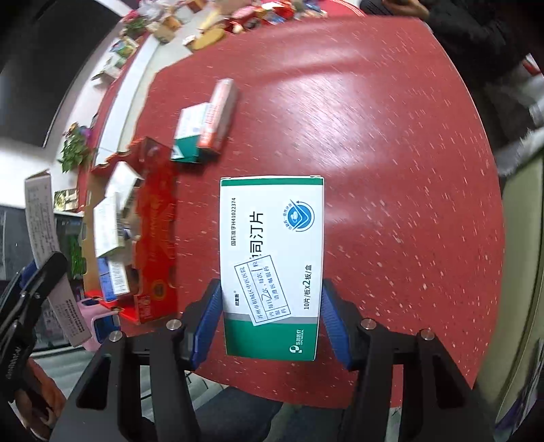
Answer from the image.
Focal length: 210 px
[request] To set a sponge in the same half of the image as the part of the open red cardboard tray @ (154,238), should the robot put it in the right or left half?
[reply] left
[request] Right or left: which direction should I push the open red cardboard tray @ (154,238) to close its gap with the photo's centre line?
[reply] right
